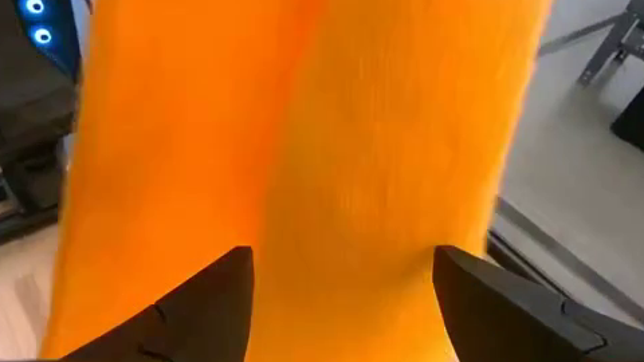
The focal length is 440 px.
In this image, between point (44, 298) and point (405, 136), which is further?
point (44, 298)

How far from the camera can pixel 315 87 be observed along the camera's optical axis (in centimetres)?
10.8

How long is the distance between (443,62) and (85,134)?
10.8 centimetres

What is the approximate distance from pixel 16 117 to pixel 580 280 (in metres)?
1.821

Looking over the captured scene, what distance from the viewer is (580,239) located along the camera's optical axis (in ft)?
5.877

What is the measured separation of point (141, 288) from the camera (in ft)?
0.467

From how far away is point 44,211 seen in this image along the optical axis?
410 mm

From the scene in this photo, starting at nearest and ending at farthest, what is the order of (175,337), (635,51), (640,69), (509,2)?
(175,337)
(509,2)
(635,51)
(640,69)

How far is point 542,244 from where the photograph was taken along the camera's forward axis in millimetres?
1727

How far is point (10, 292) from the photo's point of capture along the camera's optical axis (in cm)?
37.1

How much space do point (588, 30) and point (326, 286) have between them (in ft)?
13.448

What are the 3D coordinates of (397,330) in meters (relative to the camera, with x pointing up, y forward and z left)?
(-0.041, 0.118, -0.020)

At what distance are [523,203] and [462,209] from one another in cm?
195.5

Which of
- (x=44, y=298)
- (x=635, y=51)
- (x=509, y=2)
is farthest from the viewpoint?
(x=635, y=51)

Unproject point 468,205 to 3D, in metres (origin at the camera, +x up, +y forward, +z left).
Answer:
(-0.006, 0.113, -0.038)

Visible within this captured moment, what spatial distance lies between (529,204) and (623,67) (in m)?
1.841

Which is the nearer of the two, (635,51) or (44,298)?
(44,298)

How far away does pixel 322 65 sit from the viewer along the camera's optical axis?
0.350 feet

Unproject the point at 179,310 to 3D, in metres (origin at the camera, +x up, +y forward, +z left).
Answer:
(-0.021, 0.068, 0.023)

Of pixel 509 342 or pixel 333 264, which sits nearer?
pixel 509 342

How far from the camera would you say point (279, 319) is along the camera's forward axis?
11.8 cm

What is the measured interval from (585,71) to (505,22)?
324.6 cm

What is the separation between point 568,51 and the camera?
3.070 m
